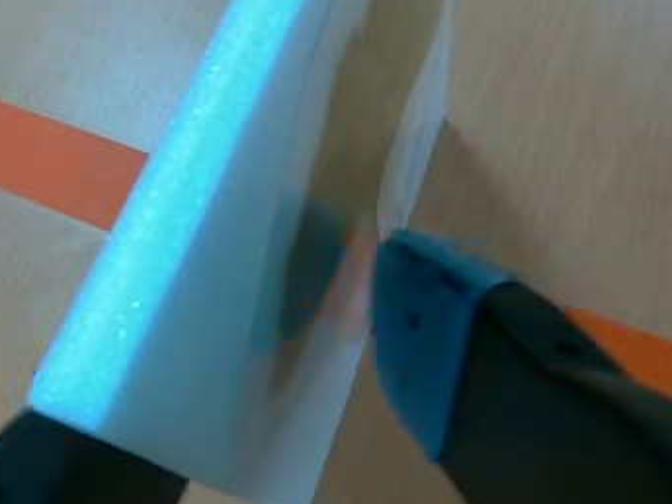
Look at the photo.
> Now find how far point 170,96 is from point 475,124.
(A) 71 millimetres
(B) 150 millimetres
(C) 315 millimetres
A
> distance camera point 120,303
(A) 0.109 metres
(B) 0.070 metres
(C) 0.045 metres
B
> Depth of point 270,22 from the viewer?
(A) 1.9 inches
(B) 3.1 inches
B
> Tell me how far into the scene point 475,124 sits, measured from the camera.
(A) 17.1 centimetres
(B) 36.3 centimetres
A
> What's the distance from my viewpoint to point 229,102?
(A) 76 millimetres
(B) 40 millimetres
A
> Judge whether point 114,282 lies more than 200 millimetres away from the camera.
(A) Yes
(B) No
B
